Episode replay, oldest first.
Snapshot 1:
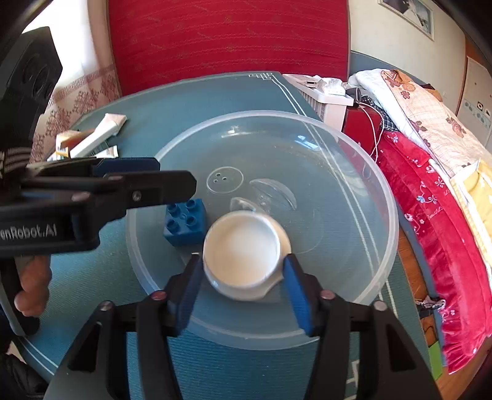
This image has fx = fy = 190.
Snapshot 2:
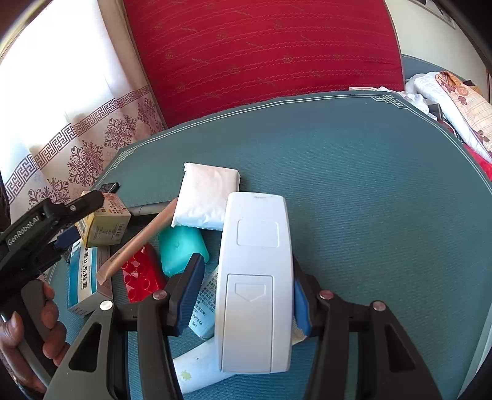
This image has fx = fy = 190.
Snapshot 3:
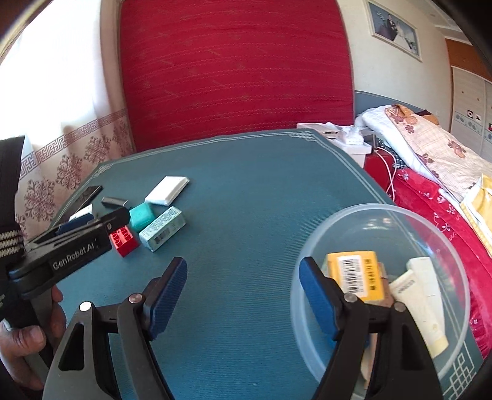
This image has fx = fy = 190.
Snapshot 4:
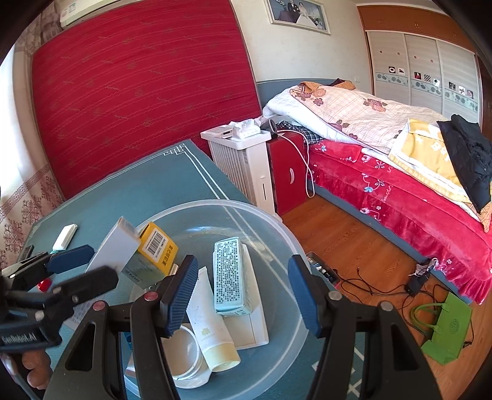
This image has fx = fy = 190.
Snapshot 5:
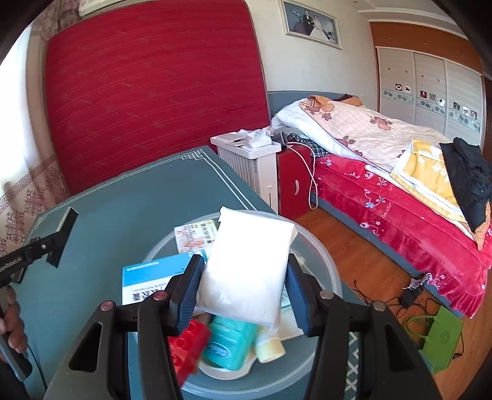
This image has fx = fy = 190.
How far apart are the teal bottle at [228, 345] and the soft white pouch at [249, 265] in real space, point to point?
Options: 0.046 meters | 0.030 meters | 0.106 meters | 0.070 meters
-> 0.070 meters
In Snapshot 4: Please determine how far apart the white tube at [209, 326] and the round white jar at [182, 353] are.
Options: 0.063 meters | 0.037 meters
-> 0.037 meters
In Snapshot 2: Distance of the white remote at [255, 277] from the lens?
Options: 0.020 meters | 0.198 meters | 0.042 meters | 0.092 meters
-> 0.092 meters
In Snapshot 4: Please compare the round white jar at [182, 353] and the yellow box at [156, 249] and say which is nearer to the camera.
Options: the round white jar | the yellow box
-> the round white jar
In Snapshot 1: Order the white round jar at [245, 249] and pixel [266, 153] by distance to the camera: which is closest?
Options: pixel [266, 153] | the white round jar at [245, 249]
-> the white round jar at [245, 249]
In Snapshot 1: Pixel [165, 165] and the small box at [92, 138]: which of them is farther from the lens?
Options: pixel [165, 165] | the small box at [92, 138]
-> the small box at [92, 138]
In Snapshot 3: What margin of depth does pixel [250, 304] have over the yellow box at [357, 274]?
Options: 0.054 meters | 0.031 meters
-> 0.054 meters
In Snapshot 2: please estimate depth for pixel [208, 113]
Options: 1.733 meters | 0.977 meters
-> 0.977 meters
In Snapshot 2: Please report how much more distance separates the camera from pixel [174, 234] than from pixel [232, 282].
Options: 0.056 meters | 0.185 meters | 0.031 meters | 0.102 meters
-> 0.056 meters
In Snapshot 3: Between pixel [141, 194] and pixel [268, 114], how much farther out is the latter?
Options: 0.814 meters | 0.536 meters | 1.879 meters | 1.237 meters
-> 0.814 meters
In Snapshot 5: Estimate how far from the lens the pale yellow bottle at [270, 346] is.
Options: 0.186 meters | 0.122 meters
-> 0.122 meters
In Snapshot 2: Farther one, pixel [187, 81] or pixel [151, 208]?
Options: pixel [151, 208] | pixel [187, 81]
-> pixel [187, 81]
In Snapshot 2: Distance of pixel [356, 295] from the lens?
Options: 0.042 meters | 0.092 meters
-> 0.092 meters
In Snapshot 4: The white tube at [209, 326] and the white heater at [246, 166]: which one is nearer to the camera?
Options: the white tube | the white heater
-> the white tube
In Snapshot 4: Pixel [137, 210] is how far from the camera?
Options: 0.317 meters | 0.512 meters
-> 0.317 meters
